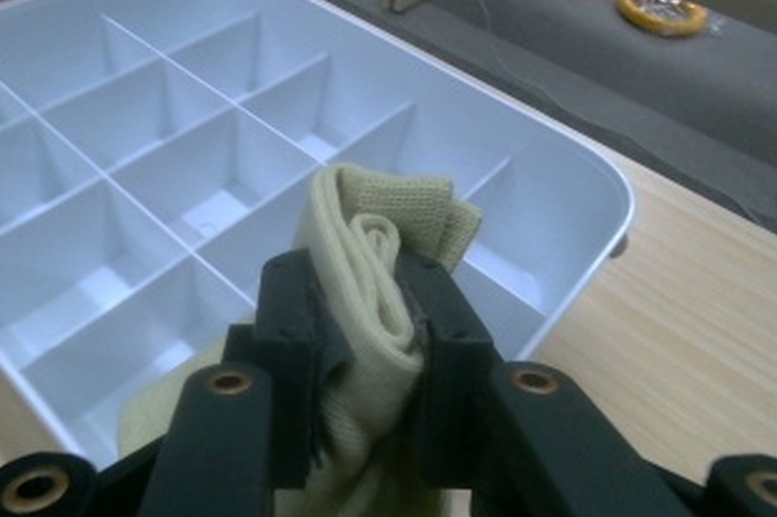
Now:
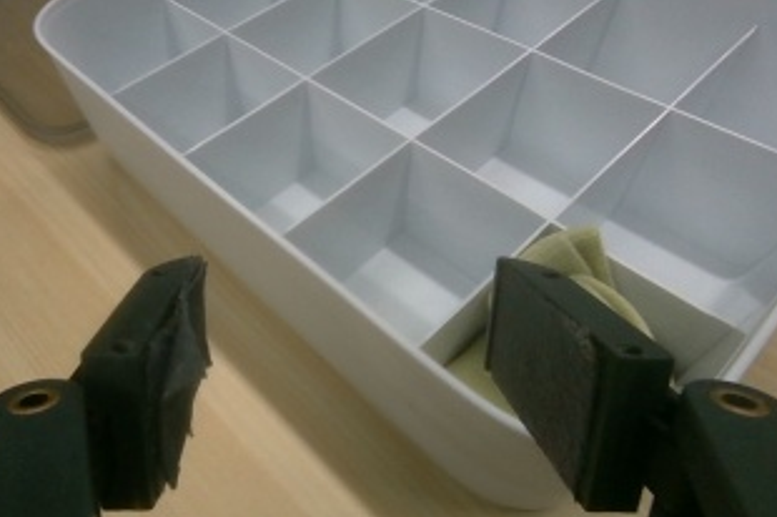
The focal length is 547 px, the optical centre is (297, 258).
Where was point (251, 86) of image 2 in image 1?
[66, 167]
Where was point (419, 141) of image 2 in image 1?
[198, 255]
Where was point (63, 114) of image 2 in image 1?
out of view
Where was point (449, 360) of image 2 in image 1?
hidden
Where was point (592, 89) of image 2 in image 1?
hidden
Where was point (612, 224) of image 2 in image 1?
hidden
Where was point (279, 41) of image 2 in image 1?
[99, 120]
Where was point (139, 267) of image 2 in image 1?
out of view
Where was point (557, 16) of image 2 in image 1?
[367, 117]
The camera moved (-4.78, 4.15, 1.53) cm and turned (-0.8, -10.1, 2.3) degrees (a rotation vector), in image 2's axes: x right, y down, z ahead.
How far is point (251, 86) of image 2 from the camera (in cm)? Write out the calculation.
In image 1: (66, 167)
Lens distortion: small
With the camera's turn undone = (66, 167) rotated by (0.8, 10.1, -2.3) degrees = (169, 171)
Shift in y = 171 - 86 = 85 px
Pixels from centre = 171 - 258 = -87 px
Depth = (focal length * move down - pixels from centre * move ahead) / shift = (547 * 4.15 - (-87) * 1.53) / 85 = (2270.05 - (-133.11)) / 85 = 2403.16 / 85 = 28.3 cm
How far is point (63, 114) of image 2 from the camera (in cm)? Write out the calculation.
In image 1: out of view, so can't triangulate
Estimated depth ~ 33.9 cm
